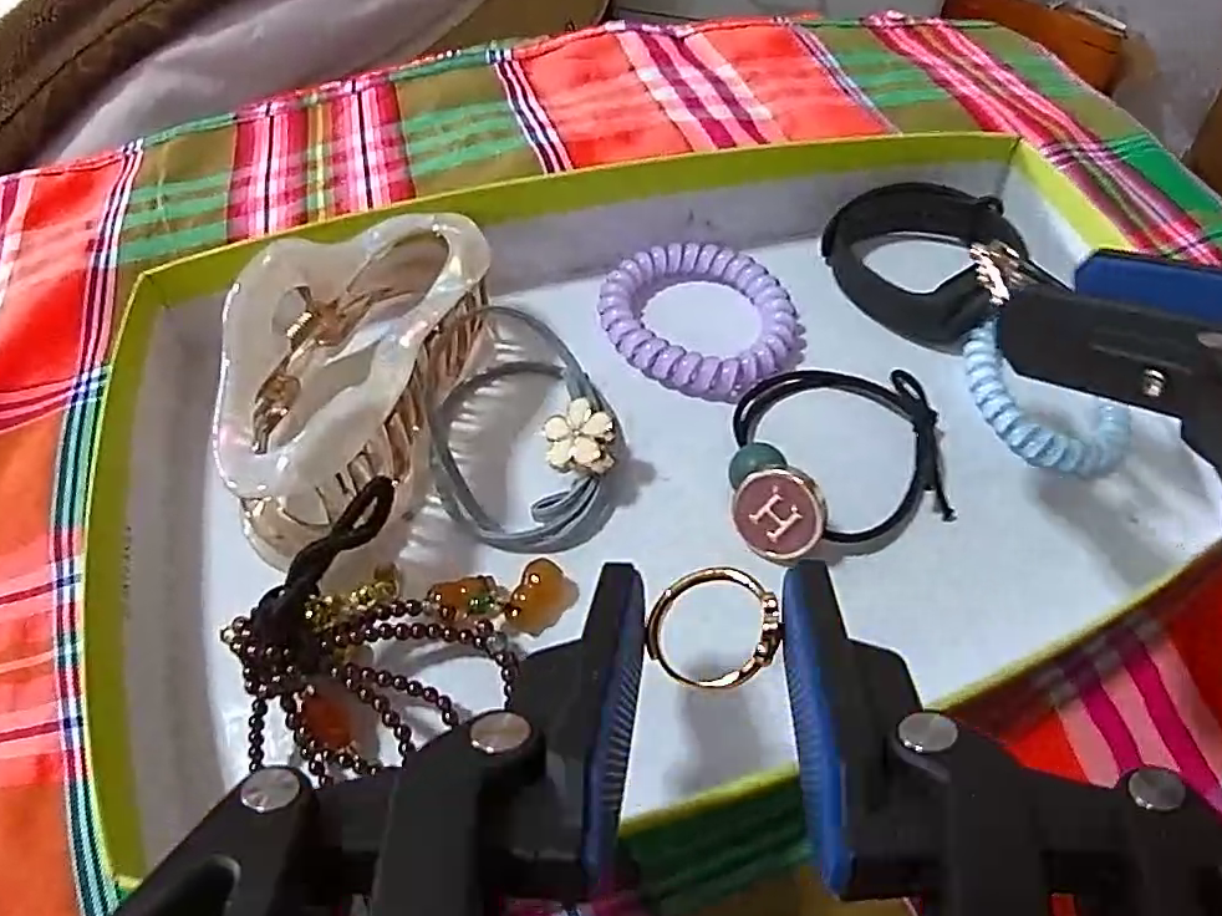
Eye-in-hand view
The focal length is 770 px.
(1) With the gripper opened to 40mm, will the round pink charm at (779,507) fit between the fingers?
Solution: yep
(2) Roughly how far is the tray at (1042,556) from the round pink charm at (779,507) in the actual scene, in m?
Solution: 0.07m
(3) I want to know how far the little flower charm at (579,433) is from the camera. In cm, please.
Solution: 16cm
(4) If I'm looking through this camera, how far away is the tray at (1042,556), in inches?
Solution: 7in
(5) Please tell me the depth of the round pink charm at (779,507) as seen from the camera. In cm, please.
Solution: 16cm
